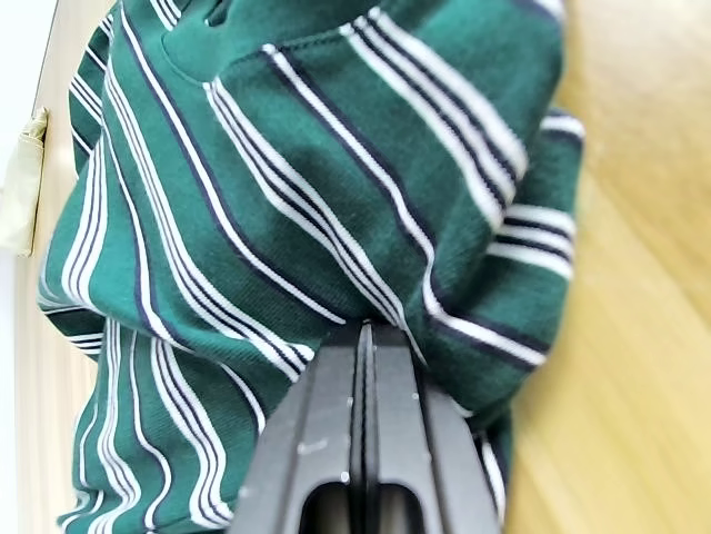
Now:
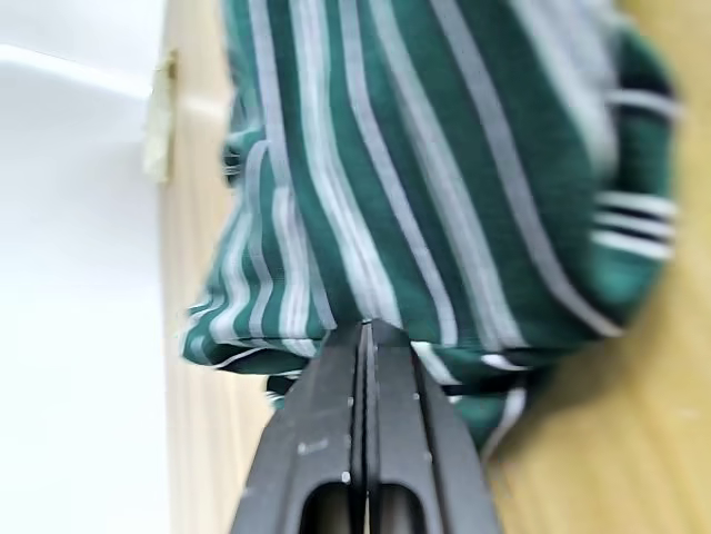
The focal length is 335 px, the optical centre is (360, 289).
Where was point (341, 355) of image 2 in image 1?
on the gripper
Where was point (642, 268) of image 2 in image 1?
moved
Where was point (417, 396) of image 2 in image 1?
on the gripper
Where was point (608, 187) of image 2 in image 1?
moved
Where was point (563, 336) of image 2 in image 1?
moved
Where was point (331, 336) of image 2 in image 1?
on the gripper
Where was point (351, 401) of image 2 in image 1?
on the gripper
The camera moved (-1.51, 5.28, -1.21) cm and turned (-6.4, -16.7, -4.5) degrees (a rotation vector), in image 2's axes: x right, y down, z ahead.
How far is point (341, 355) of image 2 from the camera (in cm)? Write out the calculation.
In image 1: it moves with the camera, so can't triangulate
Estimated depth: about 7.0 cm
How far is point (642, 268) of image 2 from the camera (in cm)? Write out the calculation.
In image 1: it moved, so can't triangulate
Estimated depth: about 7.0 cm
